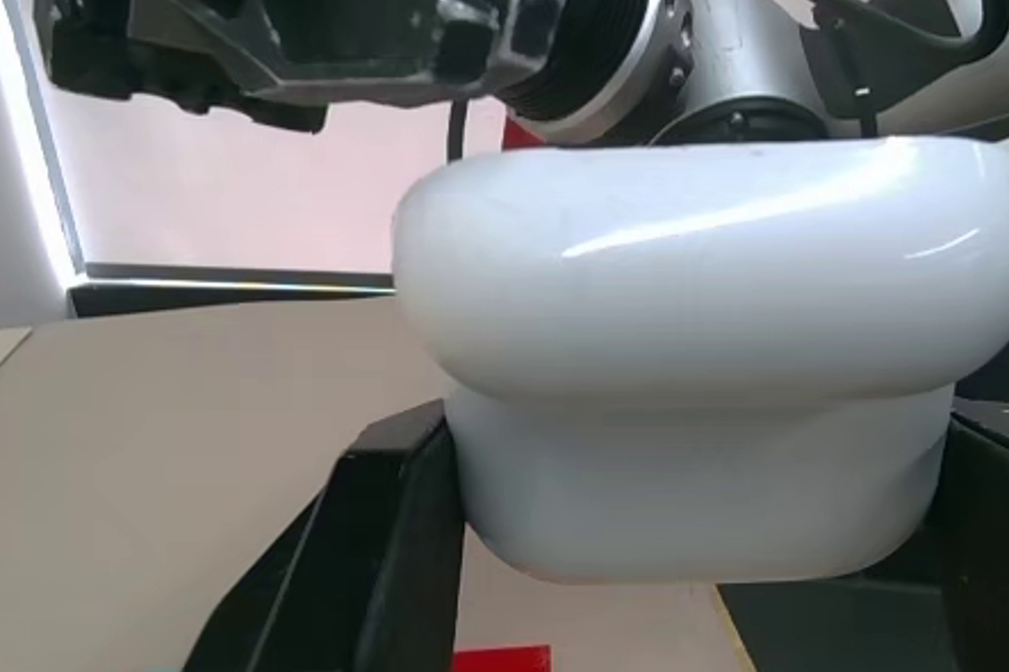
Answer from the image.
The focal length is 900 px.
How much jaw opening does the white case @ 716,379 require?
approximately 4.6 centimetres
At what distance from the camera does the white case @ 716,379 appear?
approximately 7.2 centimetres
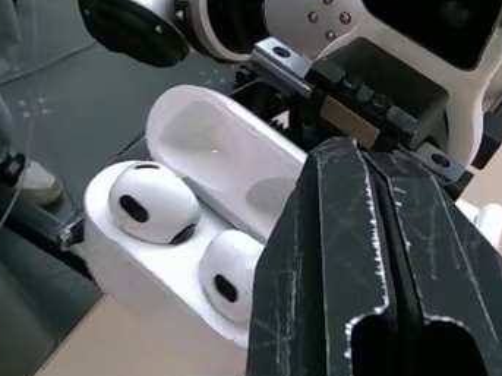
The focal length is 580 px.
How much jaw opening does the earbuds @ 151,202 require?
approximately 2.1 centimetres
At what distance from the camera does the earbuds @ 151,202 appear?
approximately 12.6 centimetres
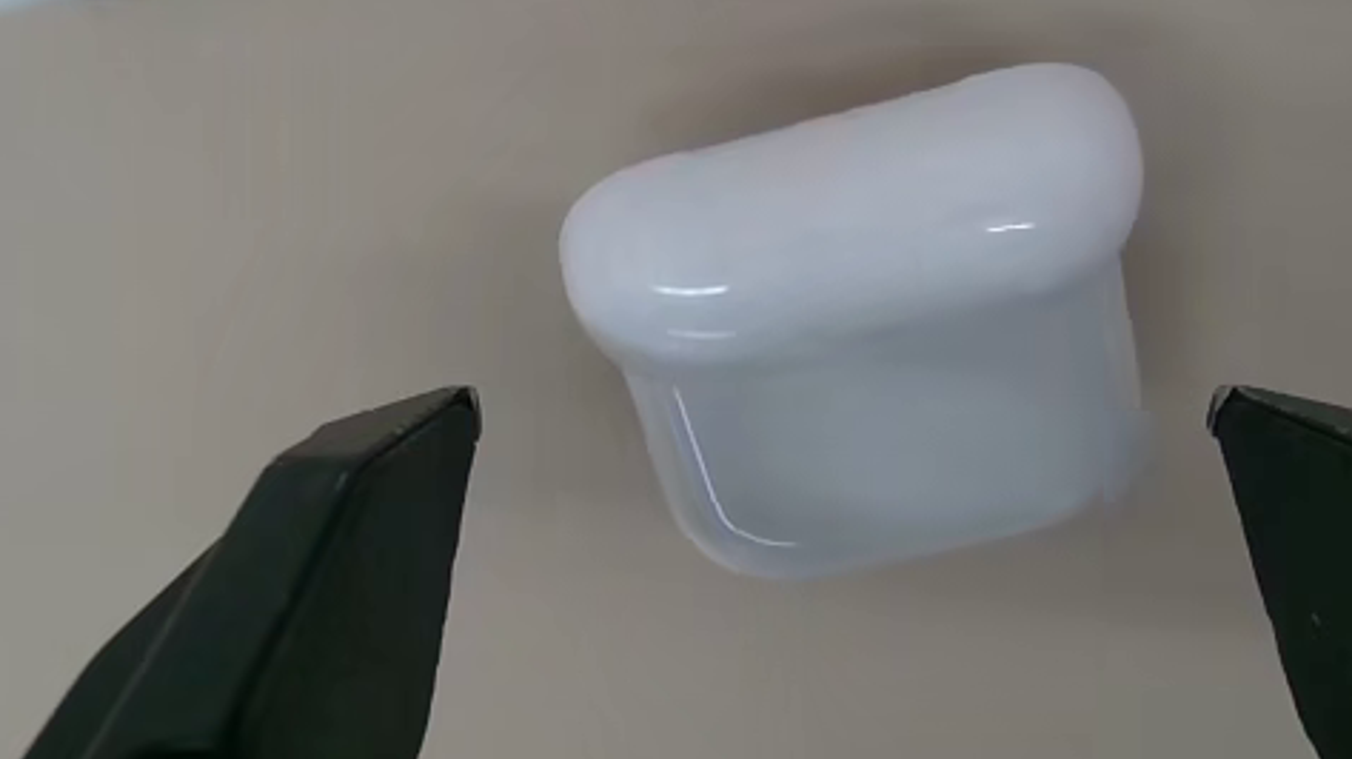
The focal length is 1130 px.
At what distance from the camera does the white case @ 868,315 appear?
approximately 9.6 centimetres
